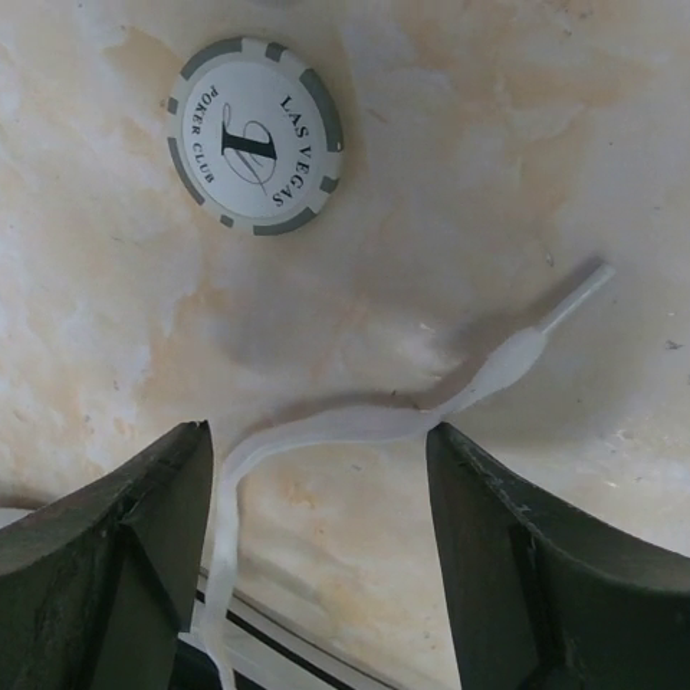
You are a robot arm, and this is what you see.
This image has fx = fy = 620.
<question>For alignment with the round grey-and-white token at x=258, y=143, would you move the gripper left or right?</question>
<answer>left</answer>
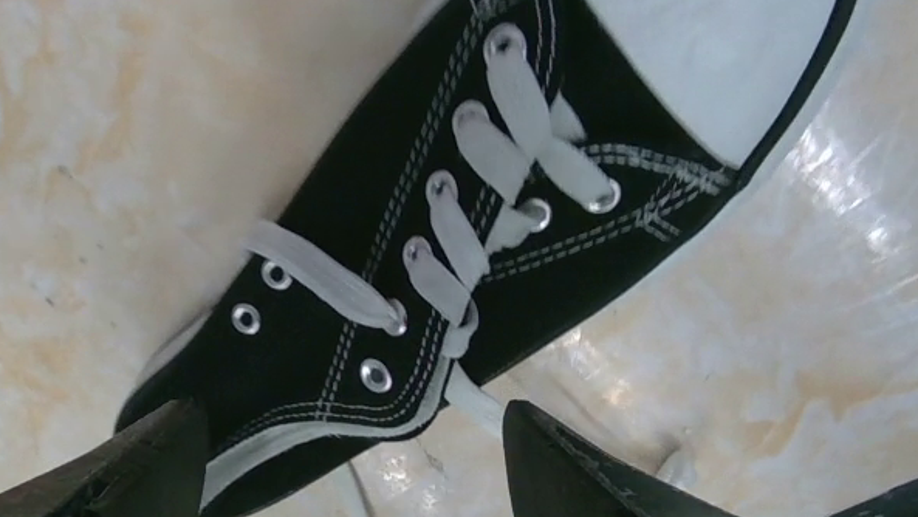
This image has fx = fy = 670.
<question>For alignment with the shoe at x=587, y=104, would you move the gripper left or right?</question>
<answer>right</answer>
